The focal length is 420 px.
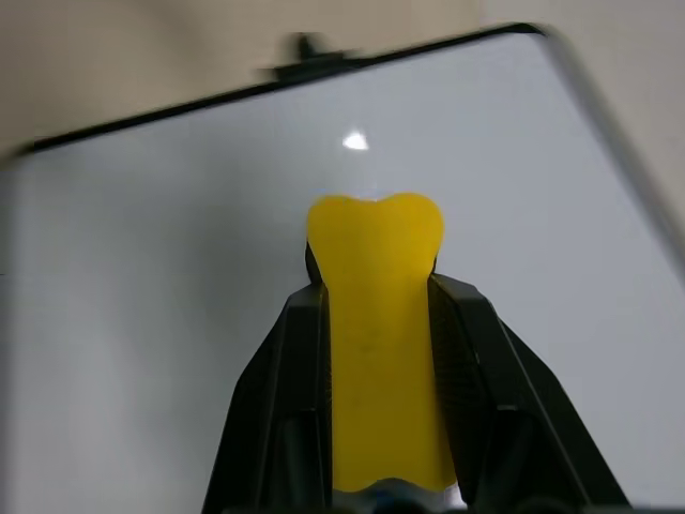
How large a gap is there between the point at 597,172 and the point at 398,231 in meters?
0.073

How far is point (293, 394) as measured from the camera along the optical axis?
0.064 metres

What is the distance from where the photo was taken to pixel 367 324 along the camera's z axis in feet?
0.312

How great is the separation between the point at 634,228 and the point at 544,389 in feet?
0.280

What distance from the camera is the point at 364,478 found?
8.3 cm

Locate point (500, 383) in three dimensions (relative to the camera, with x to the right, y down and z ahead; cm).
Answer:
(2.5, 1.9, 6.4)

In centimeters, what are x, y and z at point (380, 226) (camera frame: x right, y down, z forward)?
(1.0, -0.7, 10.2)

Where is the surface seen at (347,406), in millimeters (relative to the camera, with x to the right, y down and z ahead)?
(2, 31, 87)

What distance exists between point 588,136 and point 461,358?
10.1cm

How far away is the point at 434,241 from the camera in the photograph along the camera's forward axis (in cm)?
10.4

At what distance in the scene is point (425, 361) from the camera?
0.091 m

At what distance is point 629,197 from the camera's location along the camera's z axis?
12.7cm

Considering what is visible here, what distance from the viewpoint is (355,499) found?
85 millimetres

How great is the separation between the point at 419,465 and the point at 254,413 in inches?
1.56

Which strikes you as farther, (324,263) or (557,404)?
(324,263)

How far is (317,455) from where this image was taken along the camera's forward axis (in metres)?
0.064

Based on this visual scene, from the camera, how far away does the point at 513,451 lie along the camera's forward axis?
6.4 centimetres

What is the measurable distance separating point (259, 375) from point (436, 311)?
0.134 feet

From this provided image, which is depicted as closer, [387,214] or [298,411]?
[298,411]

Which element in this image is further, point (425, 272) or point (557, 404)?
point (425, 272)
